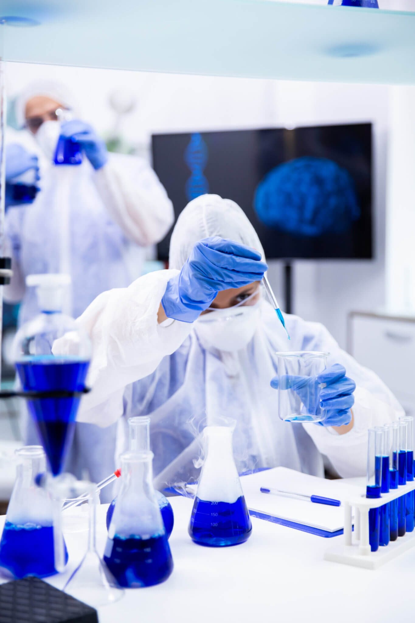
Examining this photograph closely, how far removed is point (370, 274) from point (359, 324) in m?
0.56

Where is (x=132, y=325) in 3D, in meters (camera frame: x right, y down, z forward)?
(-0.13, 0.02, 1.08)

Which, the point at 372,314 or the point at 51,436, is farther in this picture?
the point at 372,314

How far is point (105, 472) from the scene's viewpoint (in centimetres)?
220

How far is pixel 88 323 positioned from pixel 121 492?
432 millimetres

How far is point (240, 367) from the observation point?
1.52 meters

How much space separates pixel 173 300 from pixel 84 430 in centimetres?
127

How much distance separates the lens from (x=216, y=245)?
0.97 m

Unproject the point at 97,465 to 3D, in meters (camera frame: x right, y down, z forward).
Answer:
(-0.39, 0.55, 2.18)

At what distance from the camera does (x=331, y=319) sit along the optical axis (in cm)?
365

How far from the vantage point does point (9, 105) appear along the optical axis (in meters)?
2.96

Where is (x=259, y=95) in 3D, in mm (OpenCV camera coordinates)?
(304, -1255, 3580)

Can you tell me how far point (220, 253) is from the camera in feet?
3.17

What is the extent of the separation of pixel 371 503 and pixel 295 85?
316 centimetres

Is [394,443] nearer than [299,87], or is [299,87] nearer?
[394,443]

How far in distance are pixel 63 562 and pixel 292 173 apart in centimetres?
271

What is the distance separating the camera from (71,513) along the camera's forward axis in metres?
1.02

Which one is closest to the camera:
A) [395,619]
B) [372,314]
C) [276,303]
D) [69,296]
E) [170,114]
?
[395,619]

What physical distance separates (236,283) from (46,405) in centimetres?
44

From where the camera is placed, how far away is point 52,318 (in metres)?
0.70

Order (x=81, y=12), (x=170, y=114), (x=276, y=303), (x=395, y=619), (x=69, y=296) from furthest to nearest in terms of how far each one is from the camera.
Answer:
(x=170, y=114), (x=69, y=296), (x=276, y=303), (x=81, y=12), (x=395, y=619)

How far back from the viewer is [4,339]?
128 inches

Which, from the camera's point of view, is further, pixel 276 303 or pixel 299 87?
pixel 299 87
